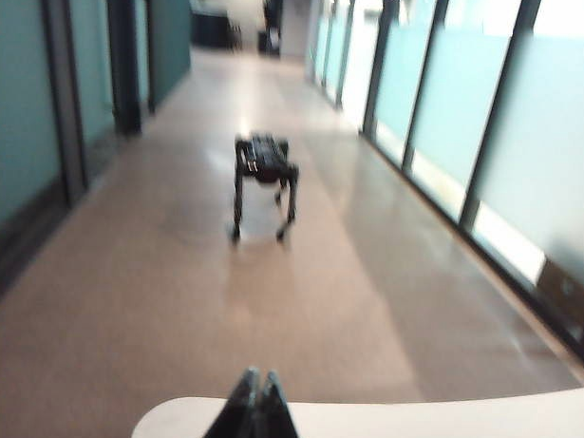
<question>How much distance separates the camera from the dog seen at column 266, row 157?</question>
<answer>2.37m</answer>
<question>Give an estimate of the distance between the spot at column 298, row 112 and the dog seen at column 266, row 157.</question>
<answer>3.49m</answer>
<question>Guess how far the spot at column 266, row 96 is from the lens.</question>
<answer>6.21m</answer>
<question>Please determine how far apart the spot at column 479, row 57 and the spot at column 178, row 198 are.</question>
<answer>2.12m</answer>
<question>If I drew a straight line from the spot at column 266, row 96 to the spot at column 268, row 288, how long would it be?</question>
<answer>4.70m</answer>
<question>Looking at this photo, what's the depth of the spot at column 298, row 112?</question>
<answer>5.69m</answer>
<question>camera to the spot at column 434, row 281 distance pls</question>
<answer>2.19m</answer>
